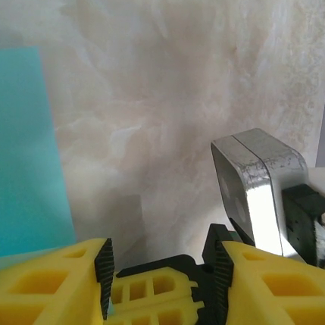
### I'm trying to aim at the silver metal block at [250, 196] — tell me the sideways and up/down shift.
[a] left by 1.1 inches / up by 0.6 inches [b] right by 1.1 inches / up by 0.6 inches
b

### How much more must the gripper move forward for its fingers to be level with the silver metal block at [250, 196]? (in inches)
0.4 inches.

